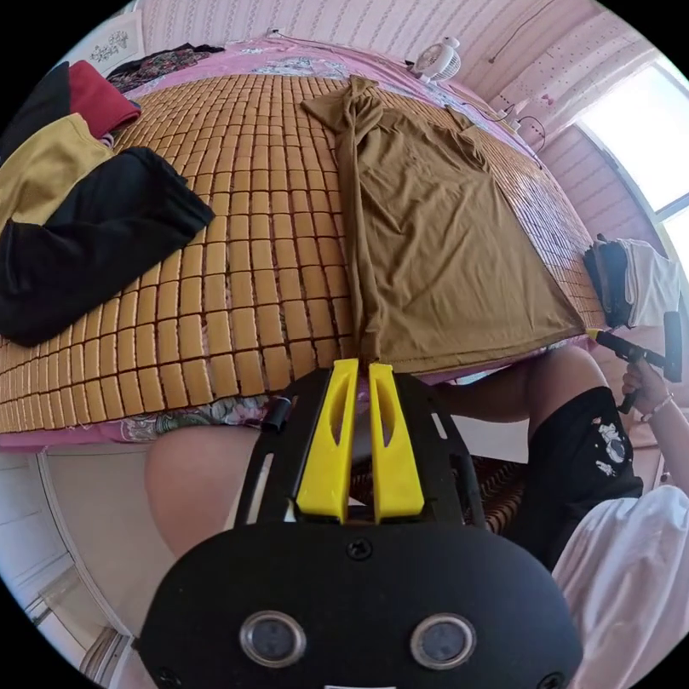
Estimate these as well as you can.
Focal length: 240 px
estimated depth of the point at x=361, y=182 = 27cm.
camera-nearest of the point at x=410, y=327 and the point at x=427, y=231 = The point at x=410, y=327.
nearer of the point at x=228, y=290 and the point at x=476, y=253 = The point at x=228, y=290.
